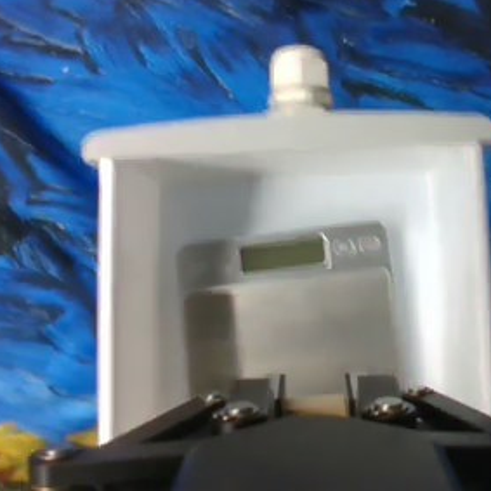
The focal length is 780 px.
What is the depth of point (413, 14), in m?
0.518
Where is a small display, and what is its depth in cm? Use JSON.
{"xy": [297, 254], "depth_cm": 38.2}
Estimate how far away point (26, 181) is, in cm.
48.2
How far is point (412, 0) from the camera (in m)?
0.519
